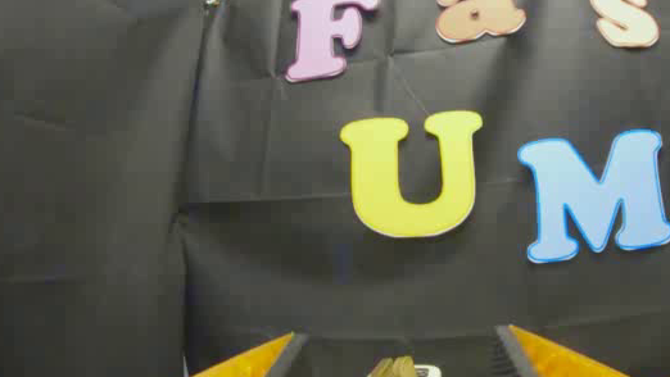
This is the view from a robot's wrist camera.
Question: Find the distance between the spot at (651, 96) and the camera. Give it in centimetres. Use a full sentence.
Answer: From the lens, the spot at (651, 96) is about 75.2 centimetres away.

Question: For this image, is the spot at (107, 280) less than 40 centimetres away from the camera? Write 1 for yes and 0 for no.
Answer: 0

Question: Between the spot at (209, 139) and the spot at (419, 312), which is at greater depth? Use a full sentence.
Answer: Comparing the spot at (209, 139) with the spot at (419, 312), the object at greater depth is the spot at (209, 139).

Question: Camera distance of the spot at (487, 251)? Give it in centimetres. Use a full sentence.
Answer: The spot at (487, 251) lies at roughly 89.5 centimetres from the camera.

